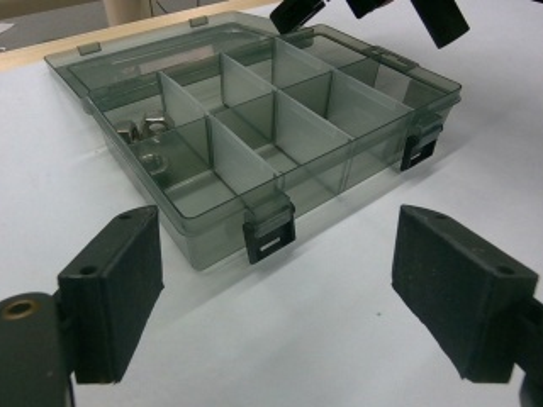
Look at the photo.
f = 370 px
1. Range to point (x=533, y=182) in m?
0.240
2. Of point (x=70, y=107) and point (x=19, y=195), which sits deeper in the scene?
point (x=70, y=107)
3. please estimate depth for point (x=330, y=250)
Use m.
0.194
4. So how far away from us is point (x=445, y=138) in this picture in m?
0.269
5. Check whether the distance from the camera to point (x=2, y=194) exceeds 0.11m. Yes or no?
yes
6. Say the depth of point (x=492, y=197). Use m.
0.228
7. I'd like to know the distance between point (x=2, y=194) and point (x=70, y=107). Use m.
0.097
